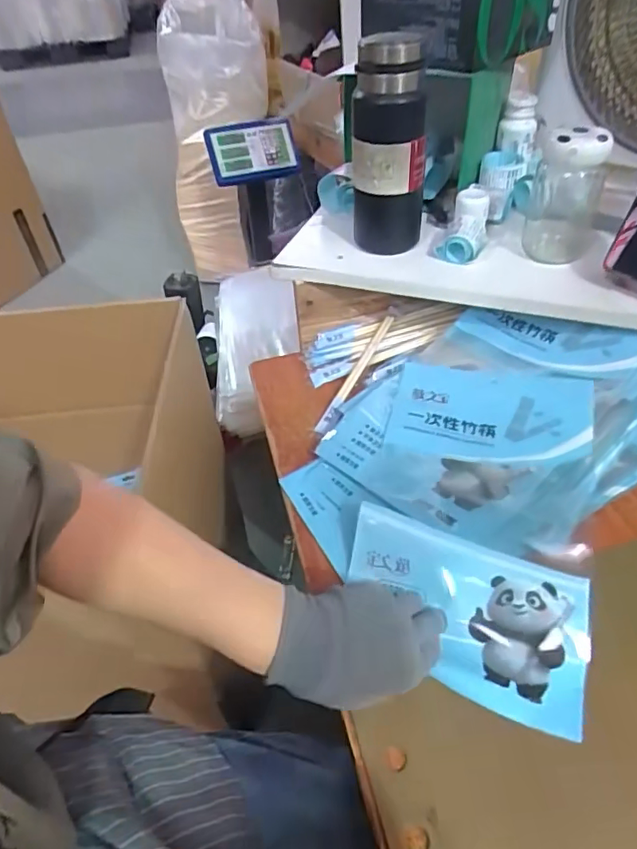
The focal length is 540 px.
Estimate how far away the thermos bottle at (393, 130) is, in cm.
60.0
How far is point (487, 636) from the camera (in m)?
0.42
